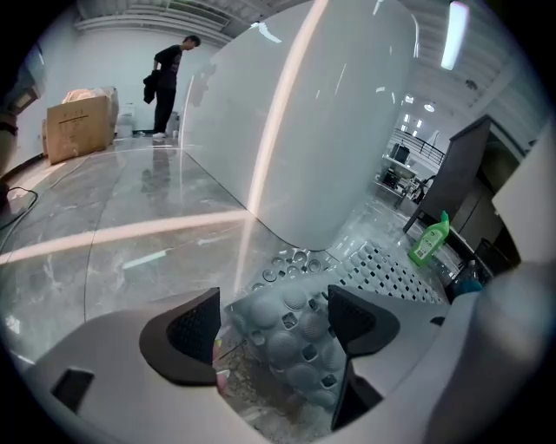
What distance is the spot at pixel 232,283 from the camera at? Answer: 16.4 centimetres
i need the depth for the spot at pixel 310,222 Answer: 23.3 centimetres
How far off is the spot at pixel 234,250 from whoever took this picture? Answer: 21.3 centimetres
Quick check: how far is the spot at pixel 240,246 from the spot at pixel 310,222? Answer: 13.3 centimetres
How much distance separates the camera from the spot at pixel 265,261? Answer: 21.3 centimetres
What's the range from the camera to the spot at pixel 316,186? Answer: 20.3 centimetres
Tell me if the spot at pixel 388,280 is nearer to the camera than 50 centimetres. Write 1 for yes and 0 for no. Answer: 1
